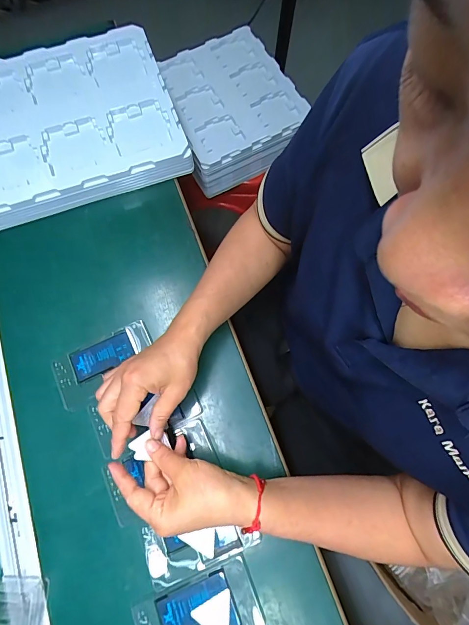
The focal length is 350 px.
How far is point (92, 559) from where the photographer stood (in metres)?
0.391

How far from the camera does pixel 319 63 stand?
3.674 ft

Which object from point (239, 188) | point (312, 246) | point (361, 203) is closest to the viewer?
point (361, 203)

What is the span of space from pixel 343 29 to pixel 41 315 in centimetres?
124.5

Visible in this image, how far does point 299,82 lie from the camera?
1.120m

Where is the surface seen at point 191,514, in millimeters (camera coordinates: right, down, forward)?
(-40, 184, 314)

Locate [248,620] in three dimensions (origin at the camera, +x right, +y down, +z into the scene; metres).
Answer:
(0.015, 0.328, 0.367)

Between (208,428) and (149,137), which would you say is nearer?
(208,428)

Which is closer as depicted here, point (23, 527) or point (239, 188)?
point (23, 527)

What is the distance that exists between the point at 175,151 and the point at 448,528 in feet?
1.764

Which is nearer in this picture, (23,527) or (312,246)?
(312,246)

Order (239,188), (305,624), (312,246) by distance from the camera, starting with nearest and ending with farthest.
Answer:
(312,246) < (305,624) < (239,188)

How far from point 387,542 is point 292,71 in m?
1.214

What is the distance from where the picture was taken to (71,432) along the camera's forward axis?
1.415ft

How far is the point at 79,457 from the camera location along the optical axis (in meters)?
0.422

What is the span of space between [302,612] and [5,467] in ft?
1.264

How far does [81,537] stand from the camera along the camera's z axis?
39.9cm

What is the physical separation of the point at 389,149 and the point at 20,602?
1.800ft

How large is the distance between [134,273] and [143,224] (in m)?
0.087

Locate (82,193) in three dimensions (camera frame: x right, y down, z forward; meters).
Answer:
(-0.221, -0.174, 0.503)

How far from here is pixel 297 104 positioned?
77.4 centimetres

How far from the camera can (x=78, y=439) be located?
42.8cm

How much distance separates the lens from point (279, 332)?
0.526 m
